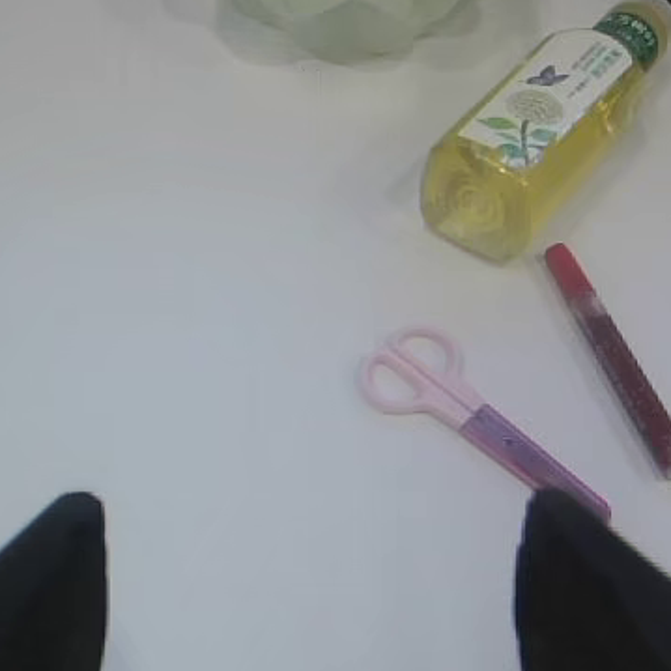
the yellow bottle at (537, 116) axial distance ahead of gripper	0.35 m
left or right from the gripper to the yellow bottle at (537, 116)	Right
